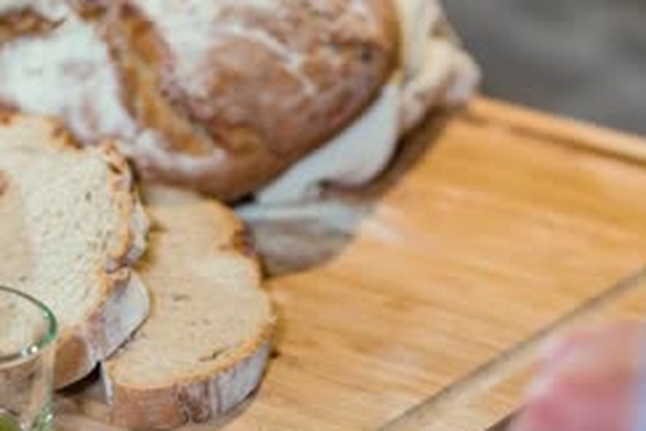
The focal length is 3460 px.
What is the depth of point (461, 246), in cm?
140.7
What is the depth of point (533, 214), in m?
1.456
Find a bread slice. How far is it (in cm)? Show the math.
Pixel: (57, 235)
Edge pixels: (6, 118), (110, 352)
Span in the image = sqrt((110 - 6)**2 + (352 - 118)**2) = 256 px
Actual span ~ 9.6 cm
Distance from the camera = focal length * actual span / span in the image = 3460 * 9.6 / 256 = 129.8 cm
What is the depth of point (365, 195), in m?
1.443
